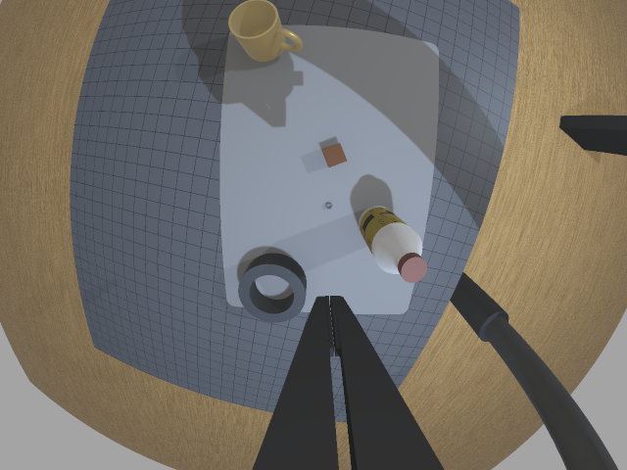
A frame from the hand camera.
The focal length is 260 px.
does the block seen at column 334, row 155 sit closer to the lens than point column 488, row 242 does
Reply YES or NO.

YES

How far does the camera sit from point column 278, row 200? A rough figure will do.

42 centimeters, roughly.

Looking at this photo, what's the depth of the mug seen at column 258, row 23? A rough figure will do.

Approximately 31 centimeters.

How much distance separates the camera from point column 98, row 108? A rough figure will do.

About 36 centimeters.

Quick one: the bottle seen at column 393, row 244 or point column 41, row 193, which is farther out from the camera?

Point column 41, row 193 lies farther out.

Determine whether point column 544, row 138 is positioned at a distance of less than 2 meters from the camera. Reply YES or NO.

YES

